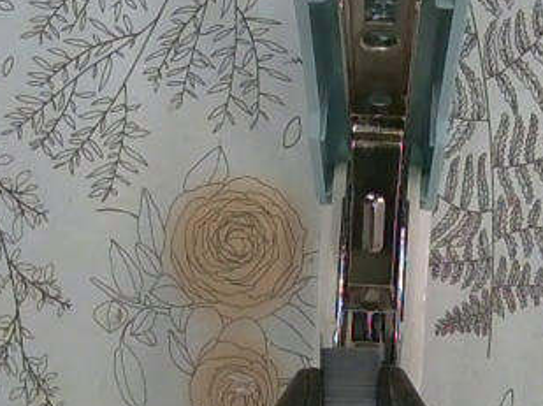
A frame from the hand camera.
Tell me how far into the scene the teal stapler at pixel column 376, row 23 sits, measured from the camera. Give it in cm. 12.2 cm.
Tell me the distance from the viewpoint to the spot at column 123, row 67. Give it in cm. 20.9 cm.
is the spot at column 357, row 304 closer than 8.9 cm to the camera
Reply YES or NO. NO.
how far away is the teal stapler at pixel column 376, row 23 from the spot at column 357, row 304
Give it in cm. 6.5 cm.
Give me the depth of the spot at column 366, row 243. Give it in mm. 156 mm.
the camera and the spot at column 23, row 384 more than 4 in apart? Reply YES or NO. YES.
